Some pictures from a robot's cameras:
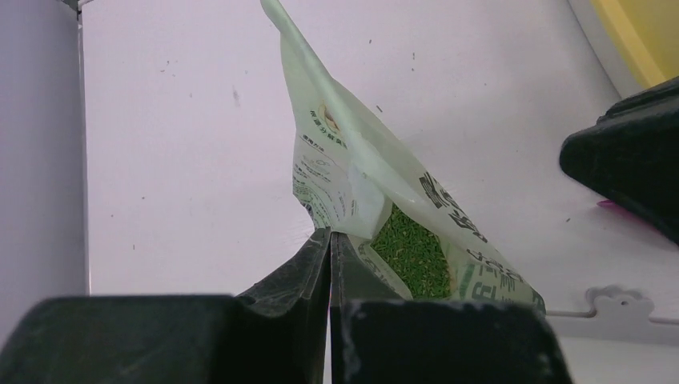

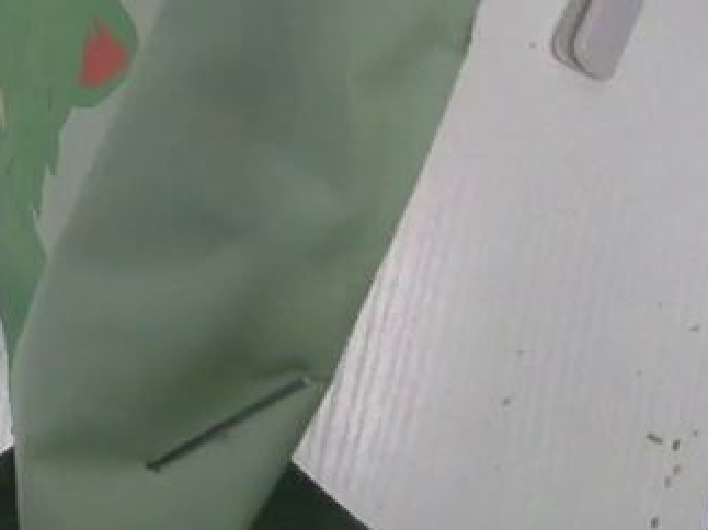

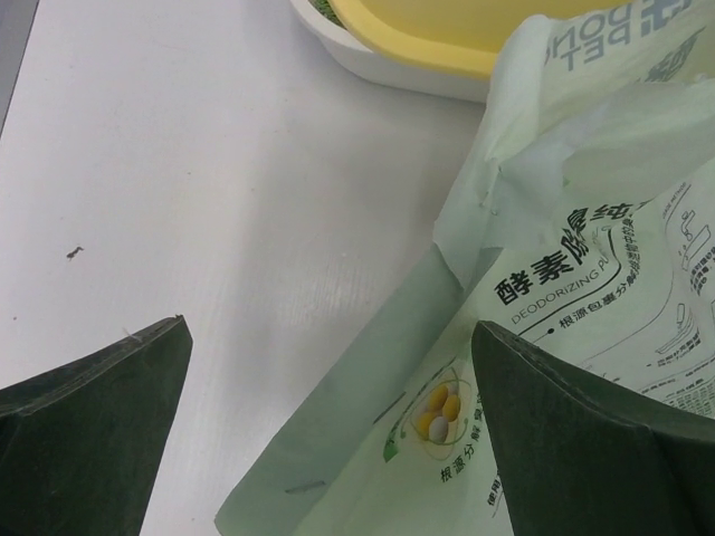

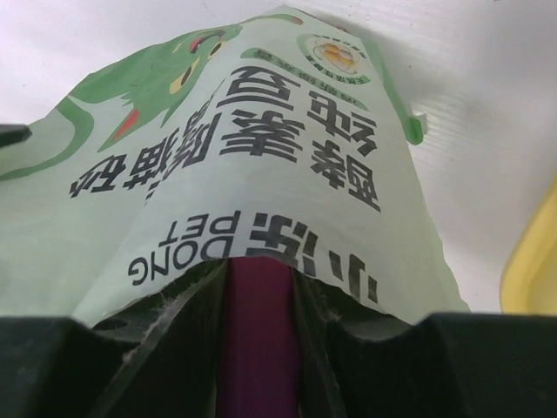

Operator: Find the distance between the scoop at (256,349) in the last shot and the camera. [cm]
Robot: 9.4 centimetres
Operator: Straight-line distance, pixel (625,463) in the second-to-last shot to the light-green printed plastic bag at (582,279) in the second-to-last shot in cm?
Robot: 10.2 centimetres
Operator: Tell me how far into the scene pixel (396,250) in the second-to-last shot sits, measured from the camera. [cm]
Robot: 32.6 centimetres
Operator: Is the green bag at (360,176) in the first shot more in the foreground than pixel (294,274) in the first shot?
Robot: No
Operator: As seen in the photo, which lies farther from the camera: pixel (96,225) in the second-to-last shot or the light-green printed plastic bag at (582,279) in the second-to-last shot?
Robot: Pixel (96,225) in the second-to-last shot
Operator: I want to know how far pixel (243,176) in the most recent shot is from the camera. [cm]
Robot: 12.1 centimetres
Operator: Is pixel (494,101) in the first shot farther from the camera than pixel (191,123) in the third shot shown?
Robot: Yes
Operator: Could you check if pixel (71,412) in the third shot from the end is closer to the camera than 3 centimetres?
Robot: No
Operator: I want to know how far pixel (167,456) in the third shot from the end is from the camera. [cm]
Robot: 6.9 centimetres
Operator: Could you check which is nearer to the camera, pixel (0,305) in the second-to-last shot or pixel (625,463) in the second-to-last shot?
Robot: Pixel (625,463) in the second-to-last shot
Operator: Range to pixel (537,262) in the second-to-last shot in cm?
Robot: 15.2 centimetres
